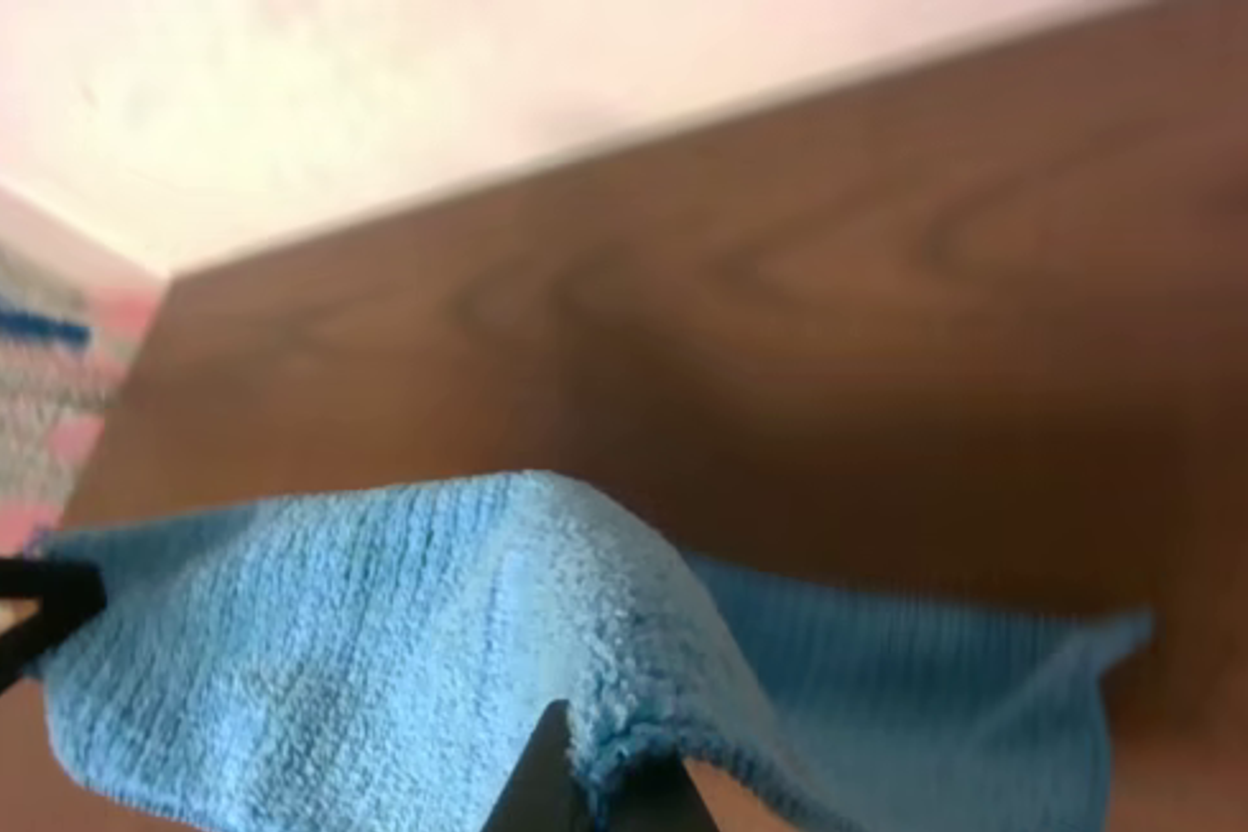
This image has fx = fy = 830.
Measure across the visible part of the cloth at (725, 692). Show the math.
True size ≈ 30.2 cm
Edges: (47, 689), (1096, 694)
Apparent size = sqrt((1096 - 47)^2 + (694 - 689)^2) = 1049 px
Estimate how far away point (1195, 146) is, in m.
0.282
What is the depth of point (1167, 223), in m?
0.278
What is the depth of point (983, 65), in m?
0.350
